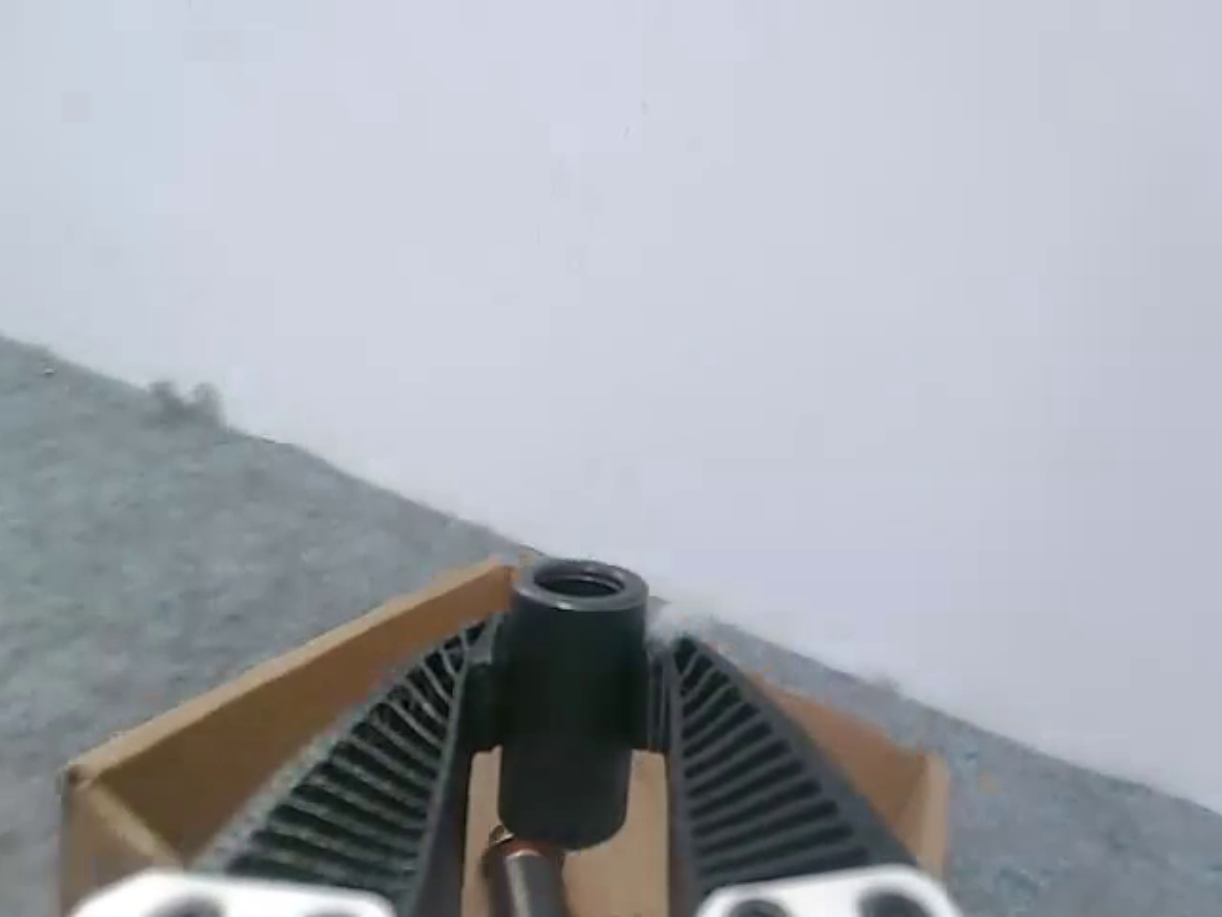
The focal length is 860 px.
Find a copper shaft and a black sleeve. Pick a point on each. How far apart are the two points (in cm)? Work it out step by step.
Copper shaft: pixel (512, 870), depth: about 19.5 cm
Black sleeve: pixel (569, 736), depth: about 11.0 cm
Offset in the image plane: about 6.0 cm
Depth offset = 19.5 - 11.0 = 8.5 cm
Straight-line distance = sqrt(offset in the image plane^2 + depth offset^2) = sqrt(6.0^2 + 8.5^2) = 10.4 cm
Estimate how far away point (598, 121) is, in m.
0.353
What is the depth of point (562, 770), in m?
0.111
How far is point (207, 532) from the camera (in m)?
0.334
